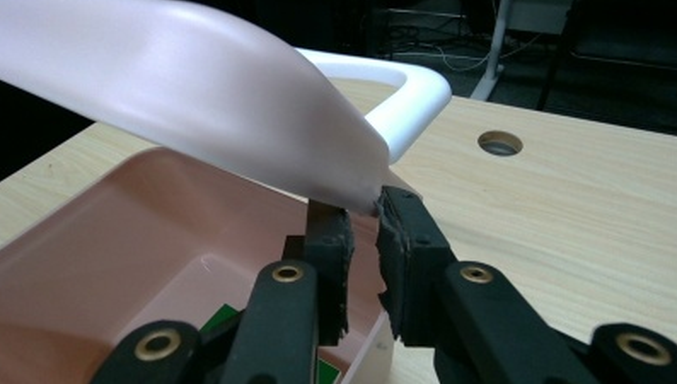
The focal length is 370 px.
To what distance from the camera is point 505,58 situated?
181.1 centimetres

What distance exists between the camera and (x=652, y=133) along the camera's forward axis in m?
0.428

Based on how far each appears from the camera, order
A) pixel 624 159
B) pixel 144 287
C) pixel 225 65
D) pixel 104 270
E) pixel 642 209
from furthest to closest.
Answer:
pixel 624 159 > pixel 642 209 > pixel 144 287 > pixel 104 270 > pixel 225 65

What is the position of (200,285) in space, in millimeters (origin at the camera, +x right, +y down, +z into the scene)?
(-123, 83, 326)

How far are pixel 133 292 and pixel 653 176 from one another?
1.660ft

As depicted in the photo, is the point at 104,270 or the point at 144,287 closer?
the point at 104,270

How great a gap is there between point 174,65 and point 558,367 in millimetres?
71

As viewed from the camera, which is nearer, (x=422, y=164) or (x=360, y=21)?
(x=422, y=164)

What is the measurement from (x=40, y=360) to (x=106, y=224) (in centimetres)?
9.7

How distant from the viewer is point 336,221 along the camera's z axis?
3.29 inches

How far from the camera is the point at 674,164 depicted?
0.391 metres

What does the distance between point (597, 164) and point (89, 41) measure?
465 millimetres

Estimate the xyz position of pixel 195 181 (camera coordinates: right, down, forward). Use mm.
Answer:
(-114, -8, 292)

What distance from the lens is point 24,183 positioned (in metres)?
0.457

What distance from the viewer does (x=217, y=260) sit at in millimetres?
344

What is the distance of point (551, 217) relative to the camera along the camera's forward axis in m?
0.357

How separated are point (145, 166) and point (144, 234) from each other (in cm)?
5.8

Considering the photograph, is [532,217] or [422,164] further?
[422,164]

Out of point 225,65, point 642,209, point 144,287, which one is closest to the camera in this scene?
point 225,65

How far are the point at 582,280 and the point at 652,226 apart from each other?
9.8cm

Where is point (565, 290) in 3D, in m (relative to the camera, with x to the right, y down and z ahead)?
(0.183, 0.080, 0.303)

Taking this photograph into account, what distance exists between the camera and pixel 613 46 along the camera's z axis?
1.000 metres

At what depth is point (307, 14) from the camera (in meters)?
1.581
